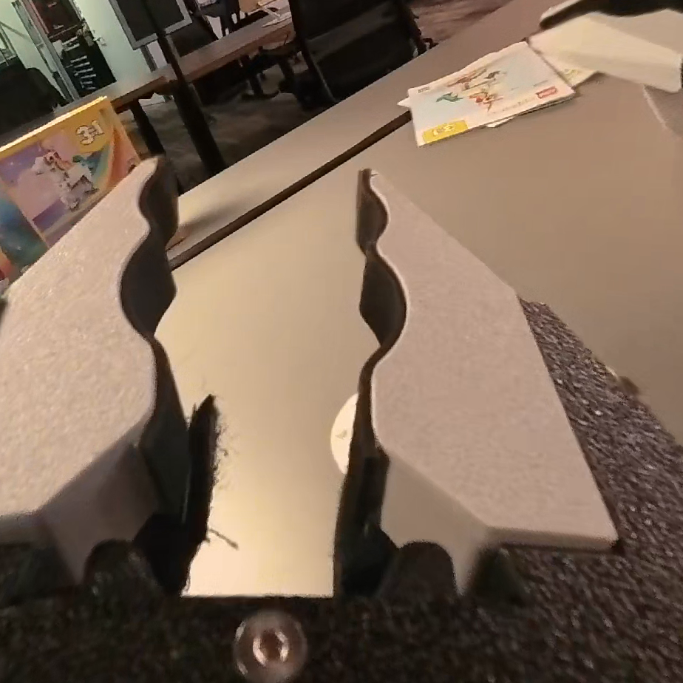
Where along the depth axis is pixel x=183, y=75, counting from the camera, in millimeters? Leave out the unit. 2107
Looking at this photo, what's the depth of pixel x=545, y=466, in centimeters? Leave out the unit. 7.6
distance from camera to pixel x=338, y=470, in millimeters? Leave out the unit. 260
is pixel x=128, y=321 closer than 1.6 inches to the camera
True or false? false
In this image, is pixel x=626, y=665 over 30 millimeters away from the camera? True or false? true
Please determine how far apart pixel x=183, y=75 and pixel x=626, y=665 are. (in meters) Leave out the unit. 2.394
